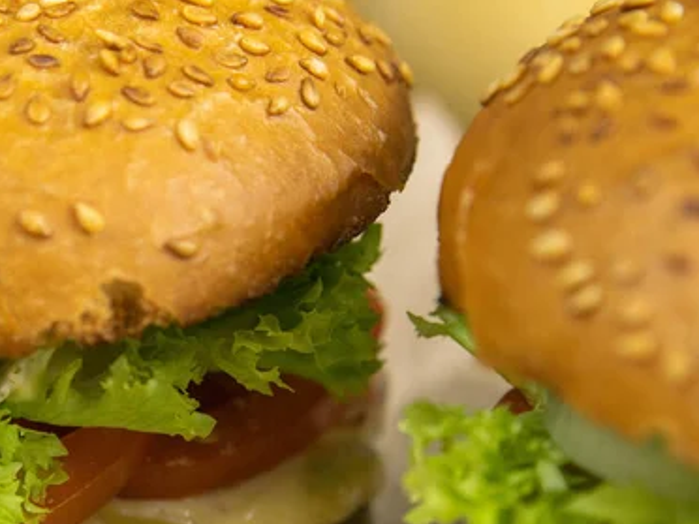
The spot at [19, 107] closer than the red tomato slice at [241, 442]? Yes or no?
Yes
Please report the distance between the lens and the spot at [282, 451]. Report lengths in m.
0.25 metres
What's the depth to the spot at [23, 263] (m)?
0.20 metres
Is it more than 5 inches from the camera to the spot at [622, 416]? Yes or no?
Yes
